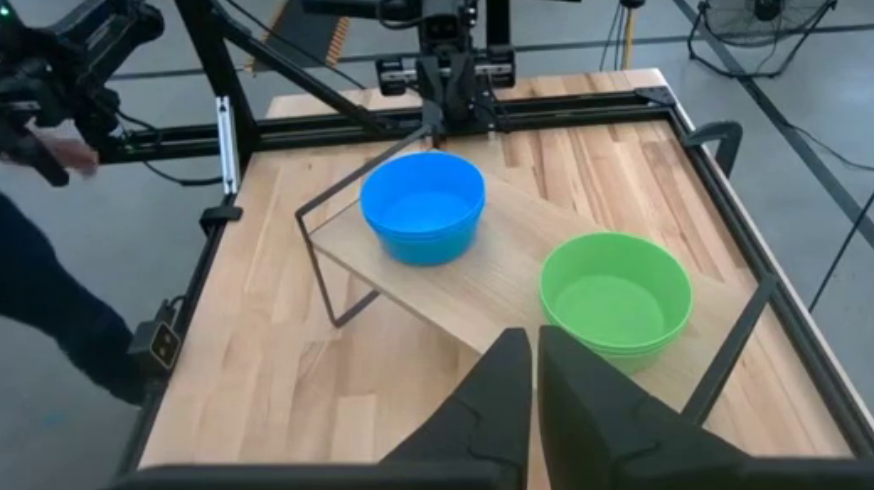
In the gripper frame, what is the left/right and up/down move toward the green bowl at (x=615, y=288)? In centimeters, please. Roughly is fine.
right: 10, down: 14
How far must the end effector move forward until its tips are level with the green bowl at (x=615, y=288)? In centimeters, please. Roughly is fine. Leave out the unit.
34
